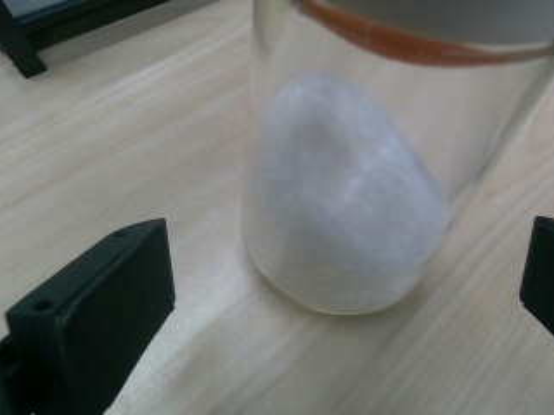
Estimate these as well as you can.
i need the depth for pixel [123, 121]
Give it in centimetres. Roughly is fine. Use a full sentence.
From the viewpoint of this photo, pixel [123, 121] is 17 centimeters away.
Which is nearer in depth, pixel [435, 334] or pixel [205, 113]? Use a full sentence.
Pixel [435, 334] and pixel [205, 113] differ in depth, and the closer of them is pixel [435, 334].
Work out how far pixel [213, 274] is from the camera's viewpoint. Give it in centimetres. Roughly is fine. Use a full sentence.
Pixel [213, 274] lies at roughly 14 centimeters from the camera.
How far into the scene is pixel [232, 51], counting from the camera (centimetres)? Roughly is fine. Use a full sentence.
Pixel [232, 51] is at a depth of 20 centimeters.
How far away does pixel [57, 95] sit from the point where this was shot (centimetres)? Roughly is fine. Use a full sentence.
From where the picture was taken, pixel [57, 95] is about 17 centimeters away.
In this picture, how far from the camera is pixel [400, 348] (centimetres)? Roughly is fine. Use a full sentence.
The distance between the lens and pixel [400, 348] is 13 centimeters.
